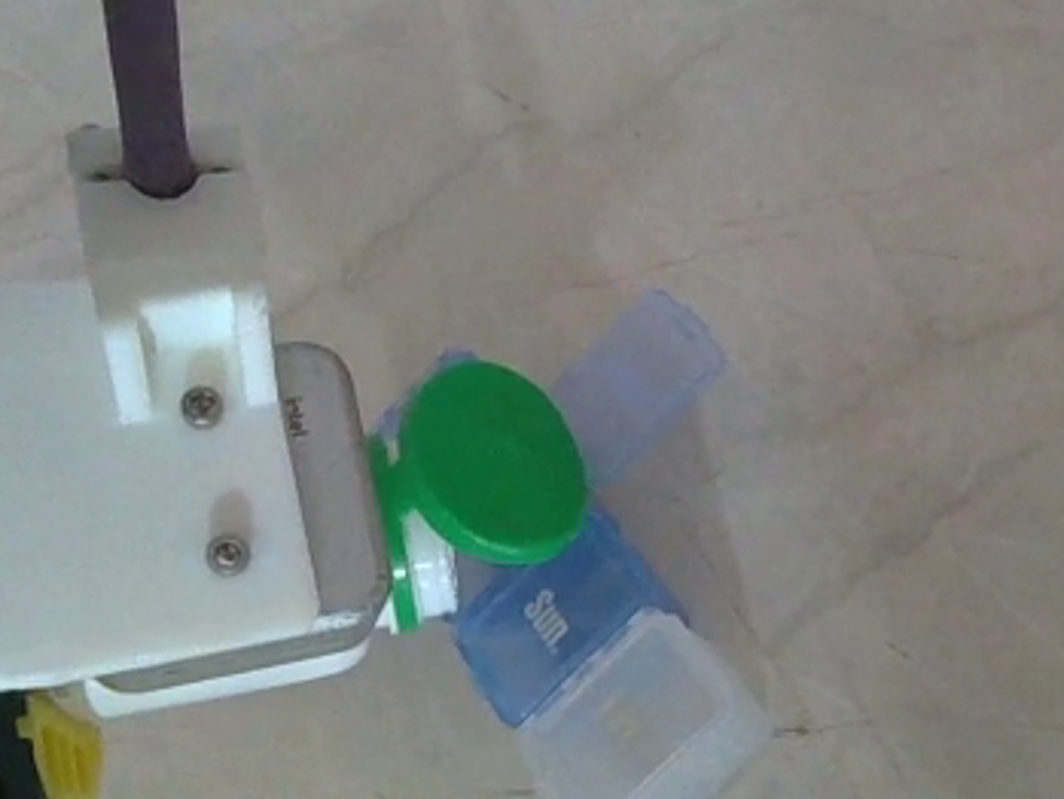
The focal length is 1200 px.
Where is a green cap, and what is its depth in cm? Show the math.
Pixel: (489, 452)
Opposite edges: (417, 390), (568, 541)
Size in the image = sqrt((568 - 417)**2 + (541 - 390)**2) = 214 px
Actual size ~ 3.6 cm
Distance from the camera = focal length * actual size / size in the image = 1200 * 3.6 / 214 = 20.2 cm
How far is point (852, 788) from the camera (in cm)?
21.6
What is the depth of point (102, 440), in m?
0.151
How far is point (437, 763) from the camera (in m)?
0.261
